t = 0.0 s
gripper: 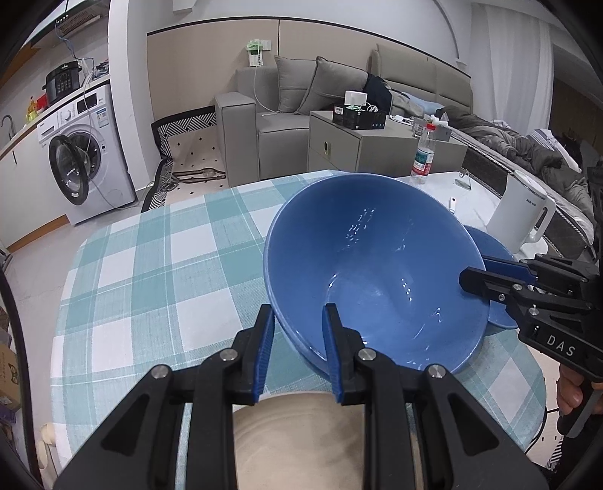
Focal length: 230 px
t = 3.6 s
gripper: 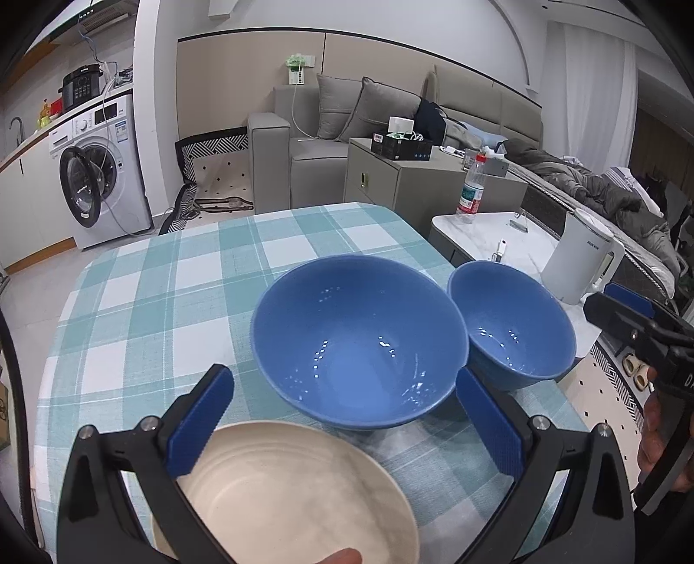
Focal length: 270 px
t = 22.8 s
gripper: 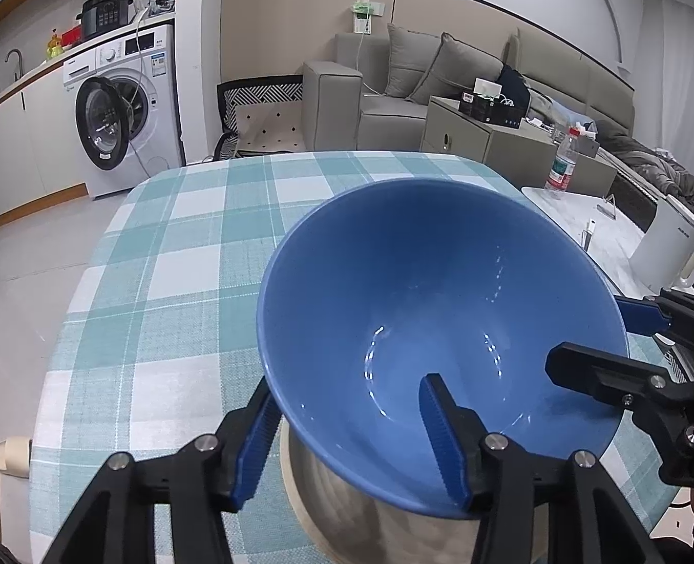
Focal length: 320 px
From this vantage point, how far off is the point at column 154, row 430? 17.3cm
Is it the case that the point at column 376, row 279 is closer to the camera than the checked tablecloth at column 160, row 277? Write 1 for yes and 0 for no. 1
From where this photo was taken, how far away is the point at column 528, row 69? 159.8cm
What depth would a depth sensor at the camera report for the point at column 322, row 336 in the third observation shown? 14.4cm
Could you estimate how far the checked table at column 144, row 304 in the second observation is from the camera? 30.4cm
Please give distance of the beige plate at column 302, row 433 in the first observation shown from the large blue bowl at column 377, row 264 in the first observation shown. 17.4cm
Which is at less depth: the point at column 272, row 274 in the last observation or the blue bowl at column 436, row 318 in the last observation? the point at column 272, row 274 in the last observation
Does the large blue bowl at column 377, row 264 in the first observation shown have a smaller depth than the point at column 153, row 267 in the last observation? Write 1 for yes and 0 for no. 1
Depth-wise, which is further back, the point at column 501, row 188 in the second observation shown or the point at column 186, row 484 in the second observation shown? the point at column 501, row 188 in the second observation shown
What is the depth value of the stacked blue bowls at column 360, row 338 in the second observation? 27.2cm
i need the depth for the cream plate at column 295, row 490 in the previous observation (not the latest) 16.4cm
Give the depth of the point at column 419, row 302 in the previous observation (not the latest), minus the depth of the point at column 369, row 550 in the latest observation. 12.1cm
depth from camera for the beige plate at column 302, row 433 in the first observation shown 15.9cm
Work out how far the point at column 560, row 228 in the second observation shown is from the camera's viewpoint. 110.7cm
